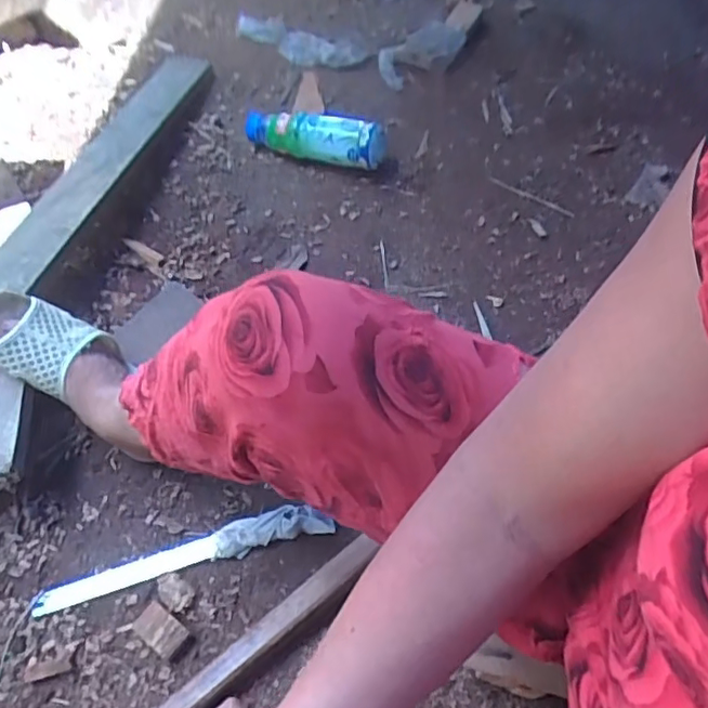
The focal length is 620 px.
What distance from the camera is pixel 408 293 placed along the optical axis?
2.651 feet

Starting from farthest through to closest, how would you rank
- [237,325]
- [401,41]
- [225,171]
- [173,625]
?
[401,41] > [225,171] > [173,625] > [237,325]

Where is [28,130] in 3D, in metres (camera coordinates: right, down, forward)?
(-0.538, -0.370, 1.019)

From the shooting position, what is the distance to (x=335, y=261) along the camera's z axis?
842mm

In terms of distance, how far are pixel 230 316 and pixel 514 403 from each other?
15.6cm

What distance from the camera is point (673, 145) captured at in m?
0.958

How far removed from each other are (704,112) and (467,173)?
1.493ft

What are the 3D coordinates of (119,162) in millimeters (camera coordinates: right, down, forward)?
(-330, -269, 868)

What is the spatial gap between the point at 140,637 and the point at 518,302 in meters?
0.575

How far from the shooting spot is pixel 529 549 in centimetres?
29.0

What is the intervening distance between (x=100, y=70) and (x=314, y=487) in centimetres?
107.0

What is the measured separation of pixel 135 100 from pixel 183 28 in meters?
0.298

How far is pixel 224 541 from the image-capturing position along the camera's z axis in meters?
0.616

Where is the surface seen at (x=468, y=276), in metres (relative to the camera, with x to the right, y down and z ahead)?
(0.152, -0.103, 0.817)

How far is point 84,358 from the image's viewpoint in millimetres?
635

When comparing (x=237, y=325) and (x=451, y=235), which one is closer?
(x=237, y=325)

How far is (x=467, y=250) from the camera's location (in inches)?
33.05

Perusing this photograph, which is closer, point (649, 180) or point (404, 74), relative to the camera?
point (649, 180)

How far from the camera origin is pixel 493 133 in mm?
1024

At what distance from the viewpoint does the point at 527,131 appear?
1.025 metres

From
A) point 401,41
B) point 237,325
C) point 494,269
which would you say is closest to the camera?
point 237,325

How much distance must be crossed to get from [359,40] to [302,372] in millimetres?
893
